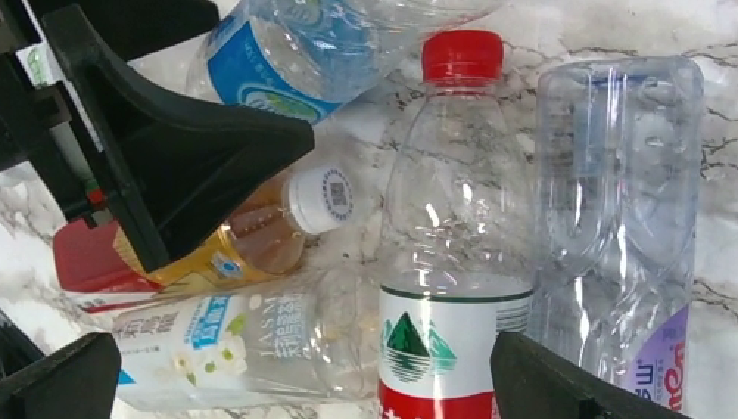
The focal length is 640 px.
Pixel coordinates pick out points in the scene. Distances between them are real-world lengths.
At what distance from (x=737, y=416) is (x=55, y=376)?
0.813 ft

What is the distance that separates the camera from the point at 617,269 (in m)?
0.238

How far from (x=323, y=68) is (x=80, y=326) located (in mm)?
309

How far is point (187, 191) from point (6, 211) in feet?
1.177

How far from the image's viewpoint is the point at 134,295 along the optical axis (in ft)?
1.103

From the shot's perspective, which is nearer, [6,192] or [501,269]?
[501,269]

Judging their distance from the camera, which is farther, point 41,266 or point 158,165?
point 41,266

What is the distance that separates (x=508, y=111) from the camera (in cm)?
29.0

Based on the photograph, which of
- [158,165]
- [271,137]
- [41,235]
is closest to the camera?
[158,165]

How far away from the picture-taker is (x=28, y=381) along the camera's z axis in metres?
0.104

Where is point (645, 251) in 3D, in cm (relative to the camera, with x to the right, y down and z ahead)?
(10.0, 1.6, 23.6)

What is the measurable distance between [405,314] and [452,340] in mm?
21

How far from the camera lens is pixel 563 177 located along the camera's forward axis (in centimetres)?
26.1

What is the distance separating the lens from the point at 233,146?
0.233 metres

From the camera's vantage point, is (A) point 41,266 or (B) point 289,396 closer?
(B) point 289,396

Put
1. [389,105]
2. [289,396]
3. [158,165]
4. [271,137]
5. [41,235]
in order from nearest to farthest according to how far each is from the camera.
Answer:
[158,165]
[271,137]
[289,396]
[389,105]
[41,235]

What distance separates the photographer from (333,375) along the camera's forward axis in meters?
0.272

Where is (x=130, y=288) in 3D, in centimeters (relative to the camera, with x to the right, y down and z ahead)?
(-12.8, 4.2, 33.3)

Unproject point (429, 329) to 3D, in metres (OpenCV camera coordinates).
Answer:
(0.023, 0.046, 0.243)

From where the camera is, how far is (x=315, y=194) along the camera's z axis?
29.1 centimetres

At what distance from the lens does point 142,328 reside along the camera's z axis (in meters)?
0.340

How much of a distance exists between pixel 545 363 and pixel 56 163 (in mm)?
170

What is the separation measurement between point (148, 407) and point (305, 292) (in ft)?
0.472
